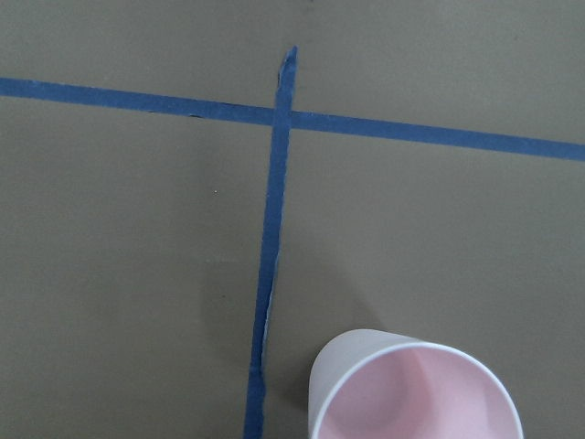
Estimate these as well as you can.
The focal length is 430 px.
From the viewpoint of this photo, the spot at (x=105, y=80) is 228mm away.
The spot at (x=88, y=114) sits 226mm from the camera.
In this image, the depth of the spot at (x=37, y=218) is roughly 221mm.
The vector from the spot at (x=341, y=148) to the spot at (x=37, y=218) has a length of 165mm.
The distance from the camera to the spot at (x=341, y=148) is 236mm.
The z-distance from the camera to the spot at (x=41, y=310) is 218mm.
